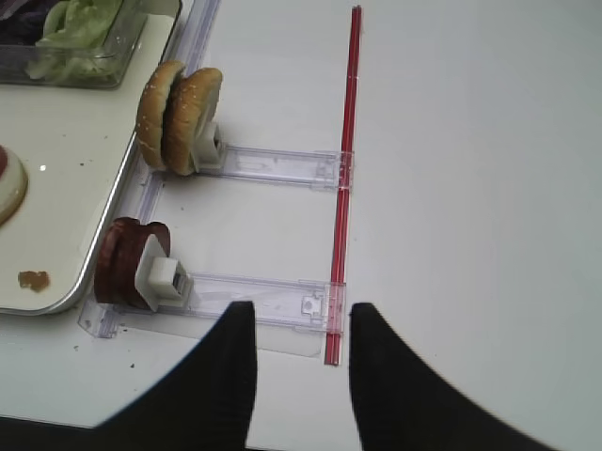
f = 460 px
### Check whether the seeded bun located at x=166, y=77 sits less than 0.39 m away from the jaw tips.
yes

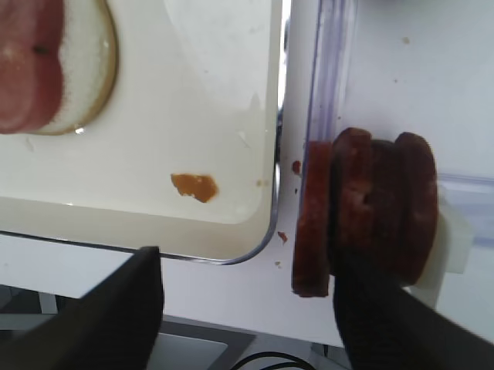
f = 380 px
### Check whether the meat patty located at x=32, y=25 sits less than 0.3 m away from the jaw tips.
yes

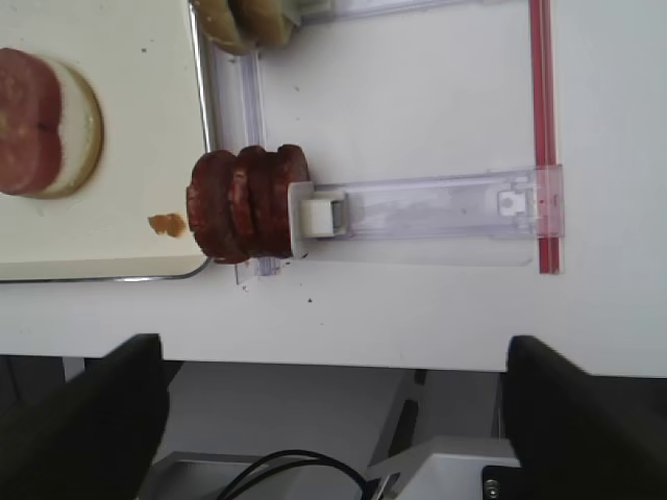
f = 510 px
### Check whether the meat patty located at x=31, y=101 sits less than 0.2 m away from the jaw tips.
no

